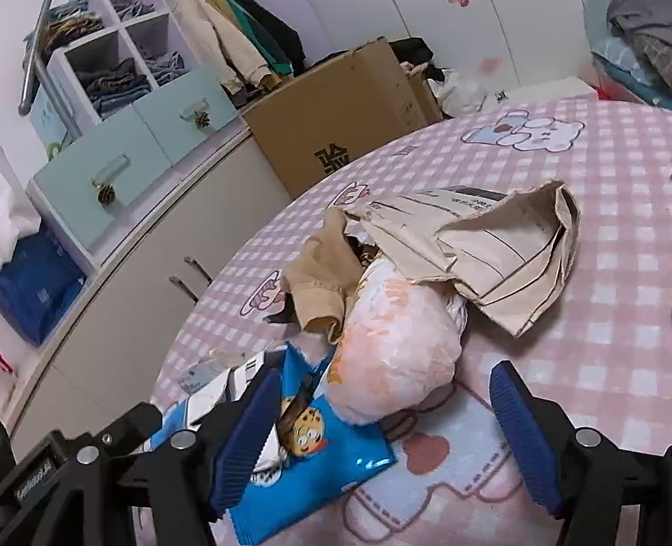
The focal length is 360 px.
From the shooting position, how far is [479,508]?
10.6 cm

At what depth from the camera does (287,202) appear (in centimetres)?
120.9

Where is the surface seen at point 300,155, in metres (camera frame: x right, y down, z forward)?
(-0.117, -0.367, 1.079)

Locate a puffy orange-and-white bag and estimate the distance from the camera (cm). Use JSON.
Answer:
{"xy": [401, 347], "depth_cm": 12.4}

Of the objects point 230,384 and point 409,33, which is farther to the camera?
point 409,33

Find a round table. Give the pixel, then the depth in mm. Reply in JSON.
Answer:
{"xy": [639, 401], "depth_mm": 95}

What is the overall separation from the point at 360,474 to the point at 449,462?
0.128 feet

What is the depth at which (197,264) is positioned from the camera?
0.86m

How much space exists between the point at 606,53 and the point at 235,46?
1.43 meters

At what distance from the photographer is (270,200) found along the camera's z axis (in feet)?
3.73

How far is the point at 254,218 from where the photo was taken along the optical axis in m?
1.07

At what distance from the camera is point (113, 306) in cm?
66.2

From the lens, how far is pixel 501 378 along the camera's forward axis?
0.343ft

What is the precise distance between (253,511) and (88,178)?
2.925 feet

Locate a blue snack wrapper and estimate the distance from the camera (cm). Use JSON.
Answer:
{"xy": [315, 475], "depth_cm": 14.6}

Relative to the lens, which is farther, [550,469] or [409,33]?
[409,33]

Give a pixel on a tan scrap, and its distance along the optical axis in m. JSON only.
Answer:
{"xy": [320, 278], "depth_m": 0.206}

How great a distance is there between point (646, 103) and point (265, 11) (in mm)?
1445

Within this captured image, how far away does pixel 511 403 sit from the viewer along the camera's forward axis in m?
0.09

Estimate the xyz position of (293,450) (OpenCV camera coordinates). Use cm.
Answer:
(-2.3, 8.6, 15.8)

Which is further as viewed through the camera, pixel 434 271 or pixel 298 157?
pixel 298 157
